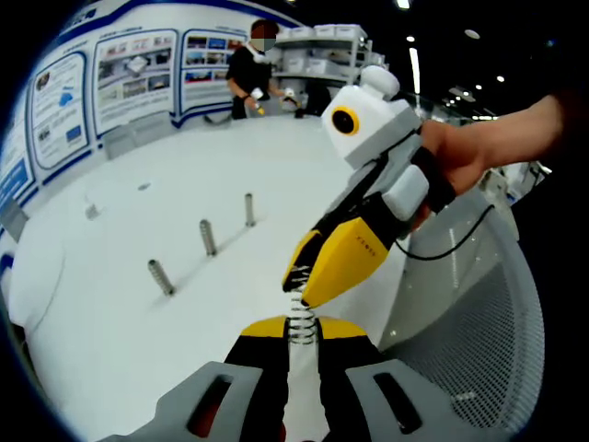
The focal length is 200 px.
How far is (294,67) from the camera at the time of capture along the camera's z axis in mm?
2023

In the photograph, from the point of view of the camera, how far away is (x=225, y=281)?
9.04 inches

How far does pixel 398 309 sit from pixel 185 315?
266 millimetres

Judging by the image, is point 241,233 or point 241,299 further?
point 241,233

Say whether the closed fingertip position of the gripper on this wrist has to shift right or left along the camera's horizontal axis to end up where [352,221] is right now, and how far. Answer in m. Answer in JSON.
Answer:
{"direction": "right", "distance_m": 0.024}

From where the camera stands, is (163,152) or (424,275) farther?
(163,152)

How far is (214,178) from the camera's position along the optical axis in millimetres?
444

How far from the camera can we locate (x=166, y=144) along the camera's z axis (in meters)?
0.710

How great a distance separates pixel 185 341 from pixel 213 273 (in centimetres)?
9.9

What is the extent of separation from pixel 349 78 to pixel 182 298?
232.1 centimetres

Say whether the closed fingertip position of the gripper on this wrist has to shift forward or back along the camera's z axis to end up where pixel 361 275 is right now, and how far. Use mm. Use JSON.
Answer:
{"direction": "back", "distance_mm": 19}

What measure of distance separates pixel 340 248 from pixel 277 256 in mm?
189

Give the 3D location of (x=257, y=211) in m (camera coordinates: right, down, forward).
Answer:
(-0.074, -0.026, 0.353)

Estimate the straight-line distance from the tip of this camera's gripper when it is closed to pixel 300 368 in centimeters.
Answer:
9.2

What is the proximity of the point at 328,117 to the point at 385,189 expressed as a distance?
91 millimetres

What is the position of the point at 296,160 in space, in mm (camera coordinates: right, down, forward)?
(-3, -198, 577)

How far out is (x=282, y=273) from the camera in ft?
0.822

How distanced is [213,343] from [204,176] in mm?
408

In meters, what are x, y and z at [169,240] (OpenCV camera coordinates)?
(-0.208, 0.025, 0.268)

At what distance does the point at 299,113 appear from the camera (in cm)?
138.4

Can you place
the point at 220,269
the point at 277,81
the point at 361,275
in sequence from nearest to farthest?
the point at 361,275 → the point at 220,269 → the point at 277,81

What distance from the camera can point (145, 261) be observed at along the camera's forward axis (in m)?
0.228

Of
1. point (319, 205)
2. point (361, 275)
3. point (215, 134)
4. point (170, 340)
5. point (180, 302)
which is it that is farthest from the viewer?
point (215, 134)

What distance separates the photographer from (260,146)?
26.42 inches

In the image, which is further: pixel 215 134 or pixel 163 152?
pixel 215 134

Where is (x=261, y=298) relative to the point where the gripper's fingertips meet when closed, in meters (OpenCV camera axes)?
(-0.046, 0.029, 0.102)

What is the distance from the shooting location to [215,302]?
0.668 ft
